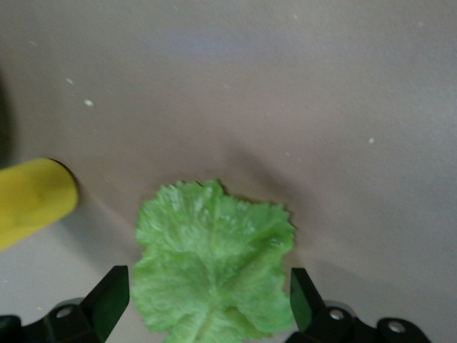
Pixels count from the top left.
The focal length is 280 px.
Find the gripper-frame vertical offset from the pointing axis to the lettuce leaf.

Estimate: 0.1 inches up.

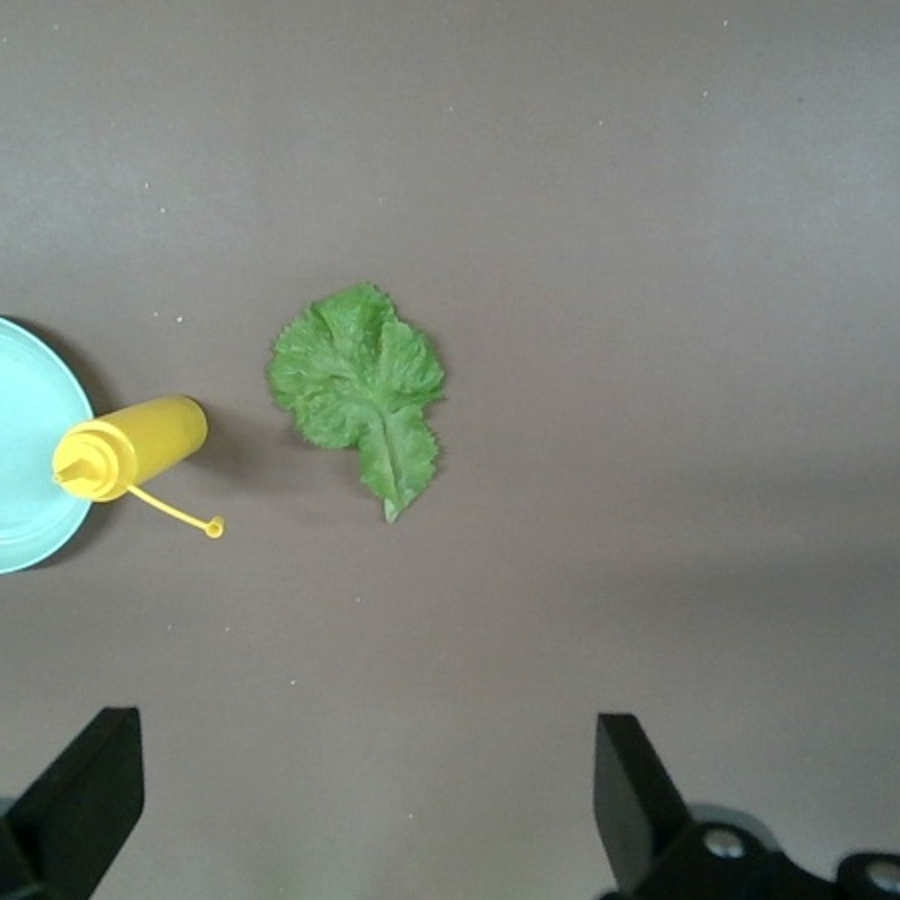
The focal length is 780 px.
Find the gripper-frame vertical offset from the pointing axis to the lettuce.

Estimate: 2.2 inches up.

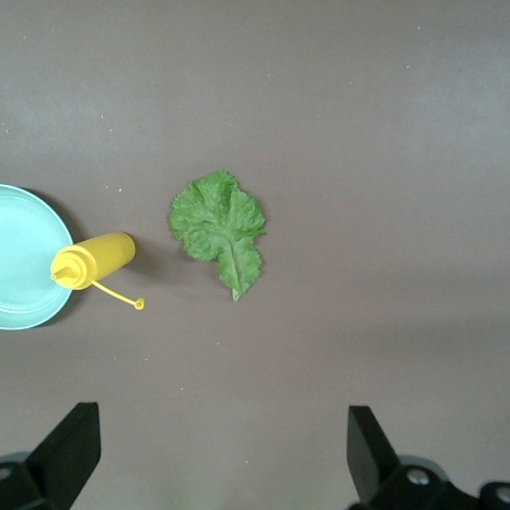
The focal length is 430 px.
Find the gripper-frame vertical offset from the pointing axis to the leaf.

Estimate: 2.2 inches up.

